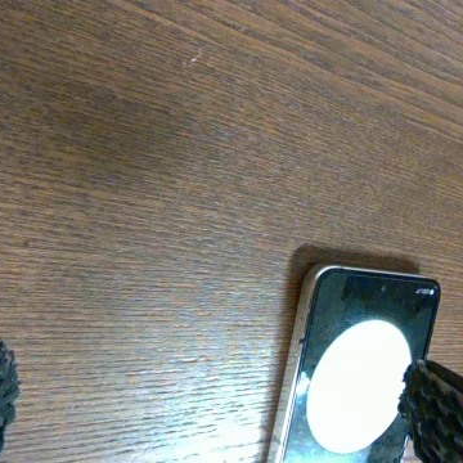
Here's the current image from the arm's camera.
gripper tip distance to the phone near (367, 309)	9.2 cm
